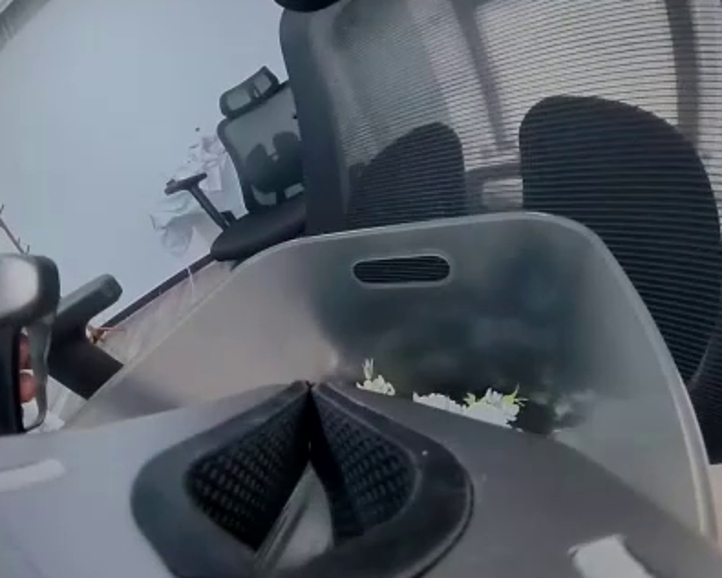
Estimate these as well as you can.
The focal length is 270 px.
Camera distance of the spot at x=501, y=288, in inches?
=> Depth: 7.9 inches.
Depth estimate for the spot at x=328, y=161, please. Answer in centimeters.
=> I'd estimate 30.0 centimeters.
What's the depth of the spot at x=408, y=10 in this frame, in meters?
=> It's roughly 0.181 meters from the lens.
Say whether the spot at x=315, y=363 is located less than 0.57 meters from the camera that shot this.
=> Yes
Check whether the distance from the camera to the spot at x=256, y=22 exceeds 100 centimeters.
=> Yes
